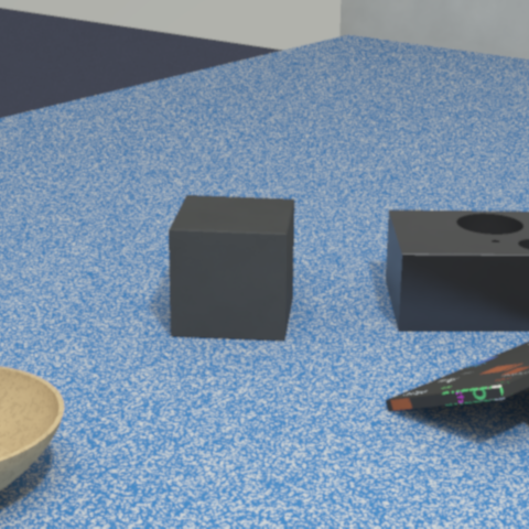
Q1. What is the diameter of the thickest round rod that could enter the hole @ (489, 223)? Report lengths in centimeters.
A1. 3.8 centimeters

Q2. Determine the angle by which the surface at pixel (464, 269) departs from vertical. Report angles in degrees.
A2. 0°

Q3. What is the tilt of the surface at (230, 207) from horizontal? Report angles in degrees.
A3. 0°

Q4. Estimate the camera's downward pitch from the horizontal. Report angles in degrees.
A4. 20°

